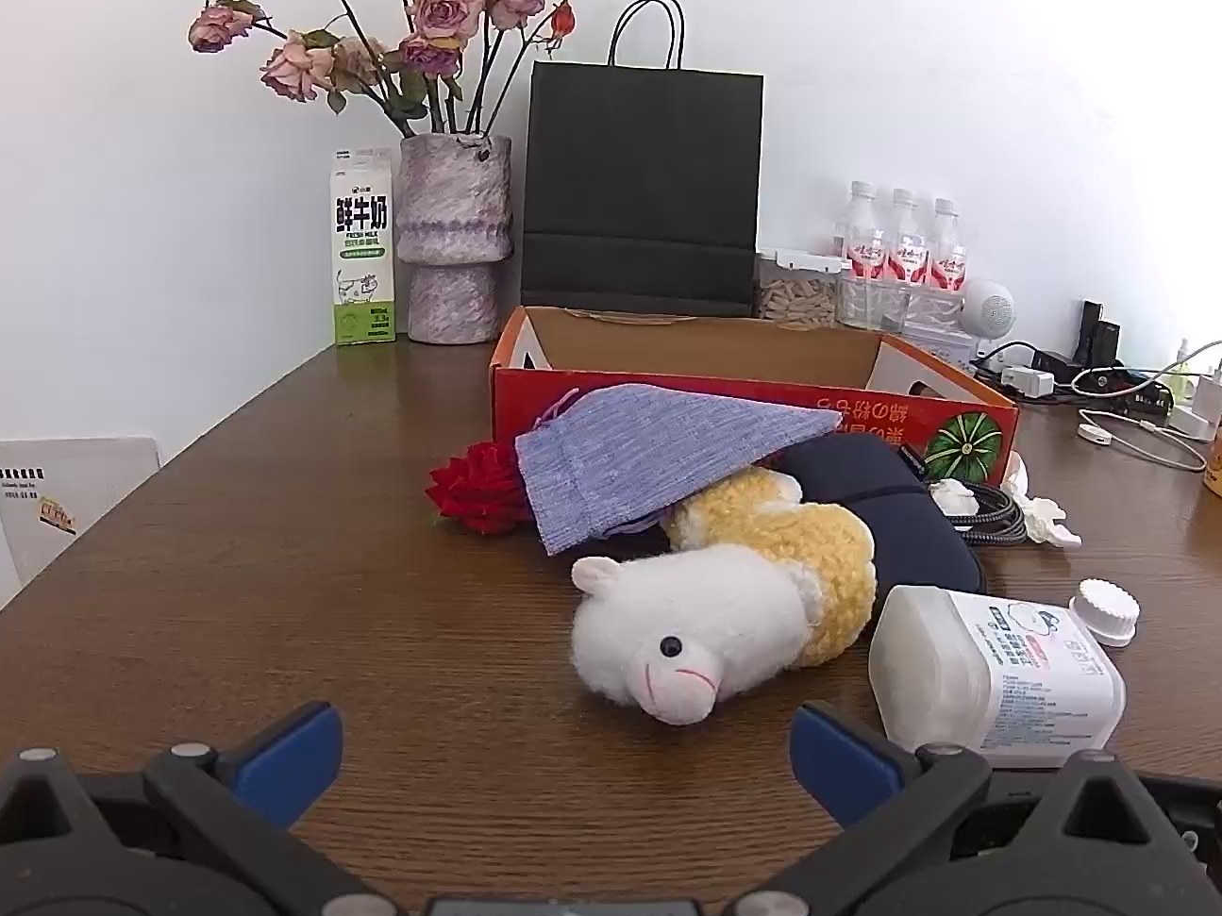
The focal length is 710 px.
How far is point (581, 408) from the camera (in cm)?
36.0
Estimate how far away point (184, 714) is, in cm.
22.6
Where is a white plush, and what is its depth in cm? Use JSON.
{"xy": [738, 615], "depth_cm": 22.4}
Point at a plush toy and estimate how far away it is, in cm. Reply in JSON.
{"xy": [769, 580], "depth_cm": 23.1}
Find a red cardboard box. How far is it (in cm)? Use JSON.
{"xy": [900, 410], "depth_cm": 38.0}
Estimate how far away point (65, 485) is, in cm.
98.7
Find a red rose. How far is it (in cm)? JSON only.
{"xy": [480, 491], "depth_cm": 34.6}
